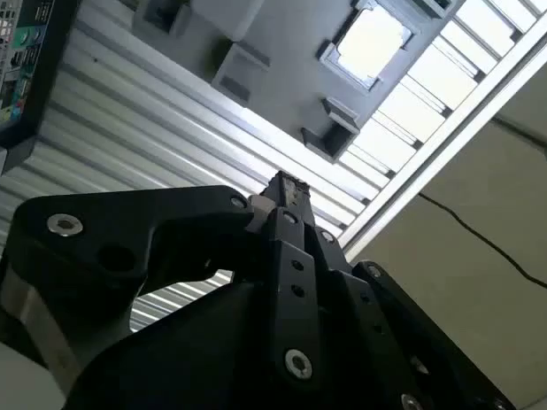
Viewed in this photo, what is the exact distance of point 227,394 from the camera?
0.060m

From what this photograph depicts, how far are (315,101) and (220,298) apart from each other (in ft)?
0.896

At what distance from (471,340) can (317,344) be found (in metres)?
2.077

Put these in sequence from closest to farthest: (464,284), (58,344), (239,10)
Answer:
(58,344)
(239,10)
(464,284)

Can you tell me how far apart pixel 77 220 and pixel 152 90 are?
0.915 ft

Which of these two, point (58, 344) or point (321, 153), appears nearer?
point (58, 344)

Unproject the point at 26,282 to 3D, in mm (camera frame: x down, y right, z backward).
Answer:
(15, -48, -67)

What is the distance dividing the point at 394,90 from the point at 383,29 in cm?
6.3

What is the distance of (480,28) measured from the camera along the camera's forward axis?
29.8cm

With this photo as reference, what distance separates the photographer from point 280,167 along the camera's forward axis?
36.3 centimetres

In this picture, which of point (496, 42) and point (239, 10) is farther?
point (496, 42)

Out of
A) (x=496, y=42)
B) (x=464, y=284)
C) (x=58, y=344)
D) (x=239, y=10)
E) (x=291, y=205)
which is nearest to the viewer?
(x=58, y=344)

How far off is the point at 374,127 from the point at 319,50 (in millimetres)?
93

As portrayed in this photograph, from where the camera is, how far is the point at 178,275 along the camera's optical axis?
0.100 metres

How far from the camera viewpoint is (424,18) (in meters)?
0.285

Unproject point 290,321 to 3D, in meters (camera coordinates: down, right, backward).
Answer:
(0.024, 0.004, -0.072)

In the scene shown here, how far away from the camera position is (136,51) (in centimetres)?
30.2

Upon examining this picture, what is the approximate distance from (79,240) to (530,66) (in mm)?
387

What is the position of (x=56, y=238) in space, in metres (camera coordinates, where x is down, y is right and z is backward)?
(0.006, -0.041, -0.066)

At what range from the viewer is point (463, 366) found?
0.088m

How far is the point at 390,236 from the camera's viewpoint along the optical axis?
1.405 metres

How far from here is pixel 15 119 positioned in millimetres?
301

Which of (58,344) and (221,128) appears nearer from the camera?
(58,344)
